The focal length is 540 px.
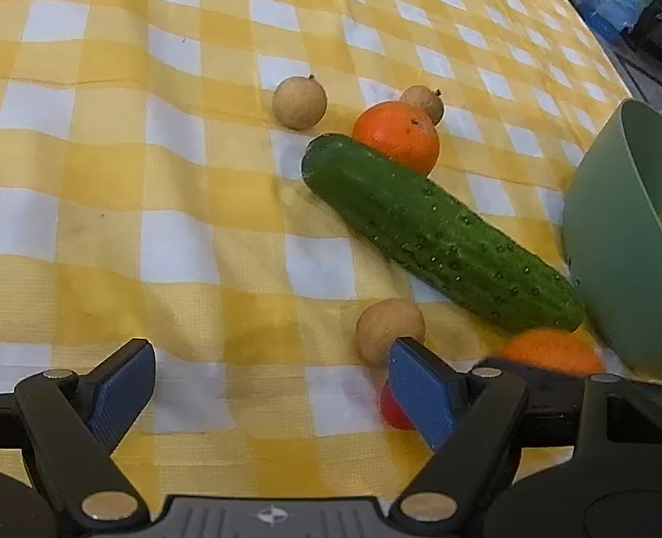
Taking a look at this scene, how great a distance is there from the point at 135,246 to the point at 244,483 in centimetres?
8.9

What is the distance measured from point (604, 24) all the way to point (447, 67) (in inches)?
91.07

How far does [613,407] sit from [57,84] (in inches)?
8.64

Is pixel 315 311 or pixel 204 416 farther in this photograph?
pixel 315 311

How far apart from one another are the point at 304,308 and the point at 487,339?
94mm

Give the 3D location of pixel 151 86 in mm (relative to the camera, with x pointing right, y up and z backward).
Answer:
(-76, 78, -215)

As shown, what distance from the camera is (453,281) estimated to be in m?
0.229

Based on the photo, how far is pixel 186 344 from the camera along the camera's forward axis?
0.579 ft

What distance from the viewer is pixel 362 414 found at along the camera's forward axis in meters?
0.198

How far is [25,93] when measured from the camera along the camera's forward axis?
0.609 feet

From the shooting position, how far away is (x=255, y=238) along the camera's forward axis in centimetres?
21.1

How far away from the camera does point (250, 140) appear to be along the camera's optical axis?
0.234 metres

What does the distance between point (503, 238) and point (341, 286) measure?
76 mm

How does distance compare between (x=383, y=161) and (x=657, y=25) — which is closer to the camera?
(x=383, y=161)

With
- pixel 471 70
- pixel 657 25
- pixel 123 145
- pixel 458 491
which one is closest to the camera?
pixel 458 491

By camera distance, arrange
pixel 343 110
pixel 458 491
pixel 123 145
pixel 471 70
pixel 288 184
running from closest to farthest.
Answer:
1. pixel 458 491
2. pixel 123 145
3. pixel 288 184
4. pixel 343 110
5. pixel 471 70

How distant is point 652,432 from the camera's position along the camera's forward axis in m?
0.080

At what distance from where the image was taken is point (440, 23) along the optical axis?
0.384 metres

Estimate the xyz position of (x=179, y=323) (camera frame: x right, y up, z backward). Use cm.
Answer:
(-5.0, -1.9, -17.8)

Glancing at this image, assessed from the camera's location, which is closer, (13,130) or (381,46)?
(13,130)

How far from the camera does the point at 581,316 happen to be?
246mm

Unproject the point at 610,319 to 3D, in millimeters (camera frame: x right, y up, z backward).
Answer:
(156, -31, -275)

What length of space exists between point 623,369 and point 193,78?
0.946 ft
